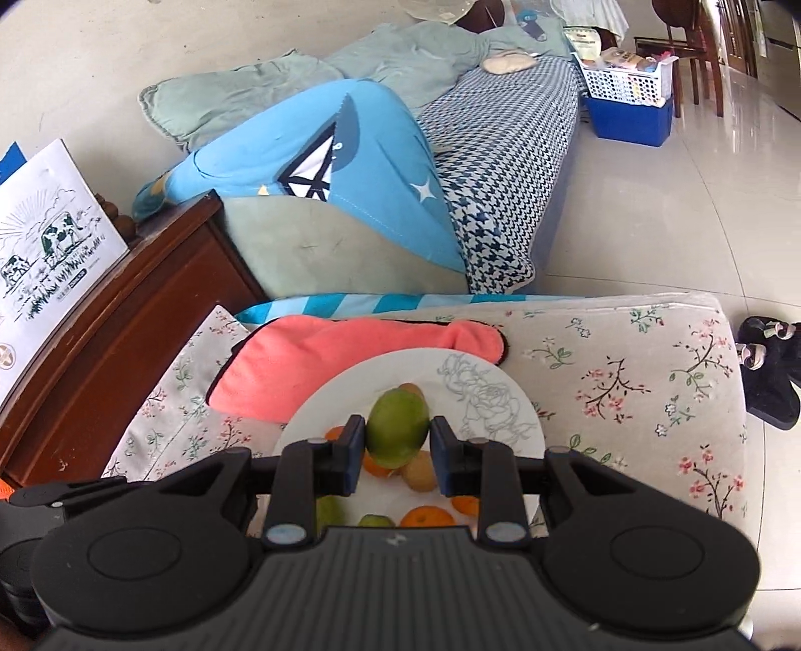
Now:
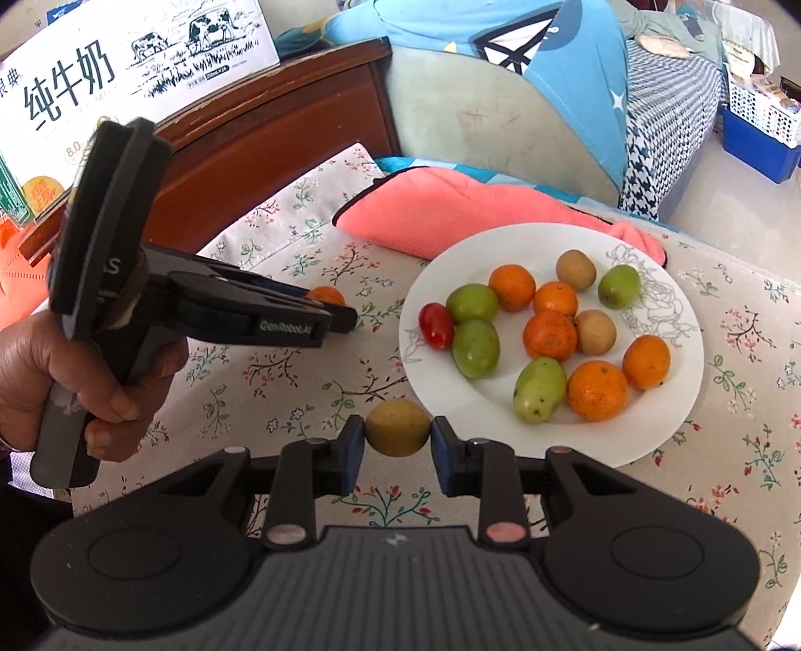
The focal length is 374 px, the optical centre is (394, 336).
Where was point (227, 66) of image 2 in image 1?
[84, 270]
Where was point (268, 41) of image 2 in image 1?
[112, 231]
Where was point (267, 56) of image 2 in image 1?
[115, 247]
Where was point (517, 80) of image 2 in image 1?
[325, 207]
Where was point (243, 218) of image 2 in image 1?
[140, 411]
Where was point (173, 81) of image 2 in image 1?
[44, 299]
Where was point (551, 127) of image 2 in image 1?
[372, 241]
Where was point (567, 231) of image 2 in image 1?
[399, 358]
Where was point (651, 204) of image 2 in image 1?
[509, 259]
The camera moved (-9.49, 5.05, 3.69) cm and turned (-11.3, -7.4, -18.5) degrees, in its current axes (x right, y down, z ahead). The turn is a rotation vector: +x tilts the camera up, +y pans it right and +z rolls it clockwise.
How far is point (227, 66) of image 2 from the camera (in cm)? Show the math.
Match in image 1: (84, 270)
Lens distortion: too large to triangulate
Depth by eye ≈ 32.1 cm
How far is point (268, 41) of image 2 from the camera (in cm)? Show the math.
Match in image 1: (112, 231)
Lens distortion: too large to triangulate
Depth by eye ≈ 33.6 cm
